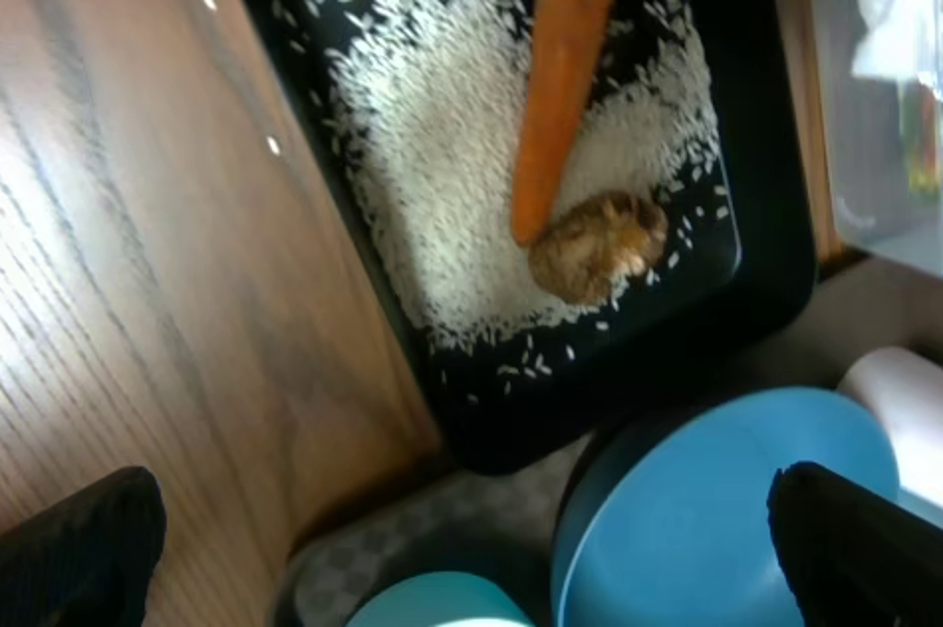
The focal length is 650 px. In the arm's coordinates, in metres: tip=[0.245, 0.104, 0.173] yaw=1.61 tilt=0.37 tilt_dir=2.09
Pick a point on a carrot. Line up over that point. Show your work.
Carrot: pixel (562, 60)
Spot straight below the gripper: (323, 231)
Gap right in the picture ~ 0.089 m
Gap up in the picture ~ 0.067 m
Picture right, in the arm's axes = (cos(yaw), sin(yaw)) = (cos(1.61), sin(1.61)) = (-0.039, 0.999)
Picture up, in the arm's axes = (-sin(yaw), cos(yaw)) = (-0.999, -0.039)
Move = gap right * picture right + gap up * picture up = 0.089 * (-0.039, 0.999) + 0.067 * (-0.999, -0.039) = (-0.070, 0.086) m
Goal = tip + move = (0.245, 0.104) + (-0.070, 0.086) = (0.175, 0.190) m
Length of the move = sqrt((-0.070)**2 + 0.086**2) = 0.111 m
Lined up to begin with (within 0.02 m)? 0.111 >= 0.02, so no
